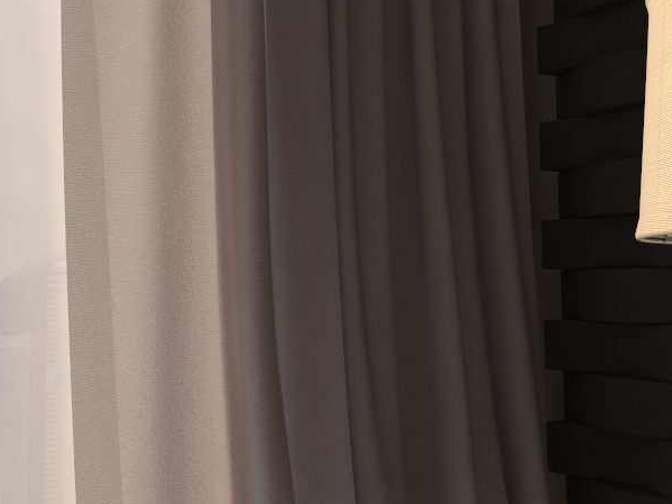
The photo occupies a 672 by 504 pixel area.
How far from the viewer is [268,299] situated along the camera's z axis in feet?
5.24

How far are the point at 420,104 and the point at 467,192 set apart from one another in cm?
21

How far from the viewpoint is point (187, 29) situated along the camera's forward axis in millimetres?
1600

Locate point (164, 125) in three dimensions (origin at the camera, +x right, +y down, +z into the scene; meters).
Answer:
(-0.28, -0.21, 1.61)

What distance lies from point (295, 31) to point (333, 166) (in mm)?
250

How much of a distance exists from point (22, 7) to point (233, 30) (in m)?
0.33

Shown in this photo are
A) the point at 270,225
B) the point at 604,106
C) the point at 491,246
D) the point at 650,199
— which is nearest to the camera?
the point at 650,199

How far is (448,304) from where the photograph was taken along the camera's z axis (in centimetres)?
180

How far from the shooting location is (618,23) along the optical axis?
1.84 m

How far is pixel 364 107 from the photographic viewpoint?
1842mm

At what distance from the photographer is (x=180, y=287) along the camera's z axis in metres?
1.58

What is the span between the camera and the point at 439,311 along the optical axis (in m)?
1.81

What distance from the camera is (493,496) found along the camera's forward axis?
6.14 feet

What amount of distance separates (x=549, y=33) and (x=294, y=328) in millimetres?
806

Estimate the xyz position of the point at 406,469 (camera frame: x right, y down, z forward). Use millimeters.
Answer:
(133, 408, 1881)

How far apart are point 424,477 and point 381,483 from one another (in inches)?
6.3

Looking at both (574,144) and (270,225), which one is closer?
(270,225)

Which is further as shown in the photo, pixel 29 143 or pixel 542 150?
pixel 542 150

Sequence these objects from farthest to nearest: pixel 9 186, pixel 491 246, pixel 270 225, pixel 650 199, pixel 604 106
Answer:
pixel 491 246 > pixel 604 106 > pixel 270 225 > pixel 9 186 > pixel 650 199

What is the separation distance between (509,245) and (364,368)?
1.41ft

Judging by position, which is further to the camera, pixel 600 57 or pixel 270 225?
pixel 600 57

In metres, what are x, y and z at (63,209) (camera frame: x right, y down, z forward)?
(-0.42, -0.07, 1.55)

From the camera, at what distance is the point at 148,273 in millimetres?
1598
